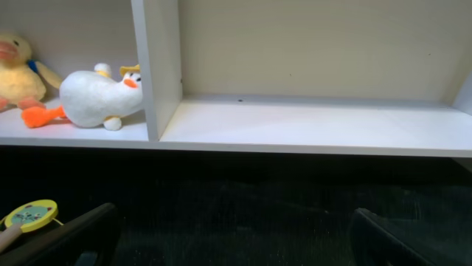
**lateral delta fingertips to the yellow duck plush
[cm] Use signs: + is right.**
-34.1

**How far must you still advance to be level with the yellow duck plush, in cm?**
29.1

